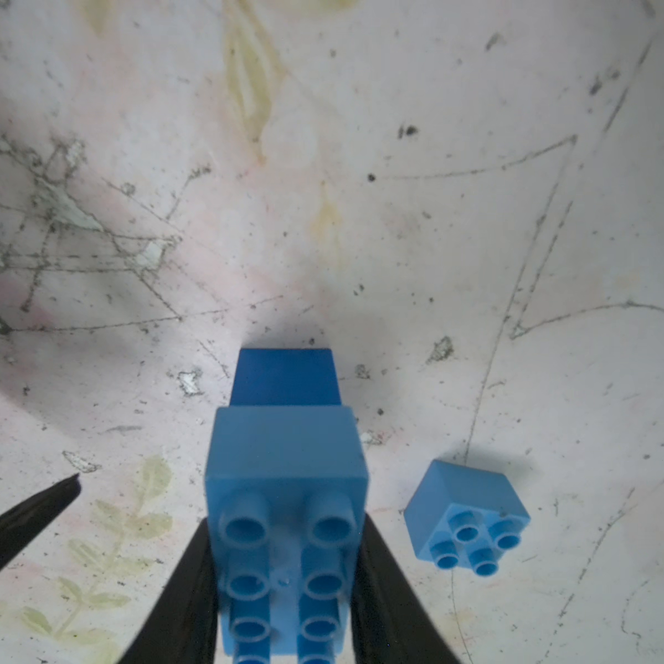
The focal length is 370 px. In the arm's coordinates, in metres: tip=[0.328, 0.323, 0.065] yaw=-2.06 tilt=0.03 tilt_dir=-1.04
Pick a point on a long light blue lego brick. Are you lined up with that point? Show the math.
Long light blue lego brick: pixel (287, 460)
Spot straight below the gripper: (281, 538)
Offset right in the image ≈ 0.001 m
Offset up in the image ≈ 0.034 m
Image right, in the arm's axes = (cos(yaw), sin(yaw)) = (cos(-2.06), sin(-2.06)) = (-0.470, -0.883)
Image up, in the arm's axes = (-sin(yaw), cos(yaw)) = (0.883, -0.470)
Move = offset right × image right + offset up × image up = 0.001 × (-0.470, -0.883) + 0.034 × (0.883, -0.470) = (0.030, -0.017) m
Target = tip + move = (0.328, 0.323) + (0.030, -0.017) = (0.358, 0.306) m
Distance to move = √(0.030² + (-0.017)²) = 0.034 m
Lined up (within 0.02 m)? 0.034 ≥ 0.02, so no
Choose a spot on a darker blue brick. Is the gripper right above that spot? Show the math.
Darker blue brick: pixel (284, 377)
Spot straight below the gripper: (281, 538)
Offset right in the image ≈ 0.002 m
Offset up in the image ≈ 0.025 m
Image right, in the arm's axes = (cos(yaw), sin(yaw)) = (cos(-2.06), sin(-2.06)) = (-0.470, -0.883)
Image up, in the arm's axes = (-sin(yaw), cos(yaw)) = (0.883, -0.470)
Move = offset right × image right + offset up × image up = 0.002 × (-0.470, -0.883) + 0.025 × (0.883, -0.470) = (0.021, -0.014) m
Target = tip + move = (0.328, 0.323) + (0.021, -0.014) = (0.349, 0.309) m
Distance to move = √(0.021² + (-0.014)²) = 0.025 m
Lined up (within 0.02 m)? 0.025 ≥ 0.02, so no
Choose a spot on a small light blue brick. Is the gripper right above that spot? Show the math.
Small light blue brick: pixel (465, 518)
Spot straight below the gripper: (281, 538)
Offset right in the image ≈ 0.067 m
Offset up in the image ≈ -0.029 m (measured parallel to the ground, though from here the point appears above the landing spot)
Image right, in the arm's axes = (cos(yaw), sin(yaw)) = (cos(-2.06), sin(-2.06)) = (-0.470, -0.883)
Image up, in the arm's axes = (-sin(yaw), cos(yaw)) = (0.883, -0.470)
Move = offset right × image right + offset up × image up = 0.067 × (-0.470, -0.883) + (-0.029) × (0.883, -0.470) = (-0.057, -0.046) m
Target = tip + move = (0.328, 0.323) + (-0.057, -0.046) = (0.271, 0.277) m
Distance to move = √((-0.057)² + (-0.046)²) = 0.073 m
Lined up (within 0.02 m)? 0.073 ≥ 0.02, so no
